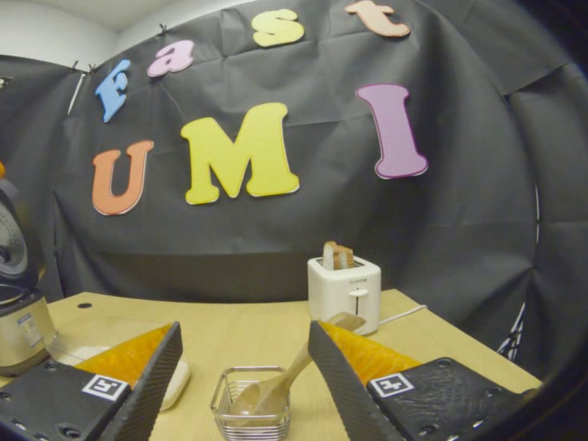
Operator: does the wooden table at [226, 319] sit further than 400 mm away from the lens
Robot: yep
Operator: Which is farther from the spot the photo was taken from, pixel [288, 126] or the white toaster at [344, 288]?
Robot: pixel [288, 126]
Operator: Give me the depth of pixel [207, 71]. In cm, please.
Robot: 76.8 cm
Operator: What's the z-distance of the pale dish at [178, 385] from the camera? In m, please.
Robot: 0.273 m
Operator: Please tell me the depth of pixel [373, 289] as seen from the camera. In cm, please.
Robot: 47.5 cm
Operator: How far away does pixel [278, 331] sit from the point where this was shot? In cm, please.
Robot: 54.7 cm
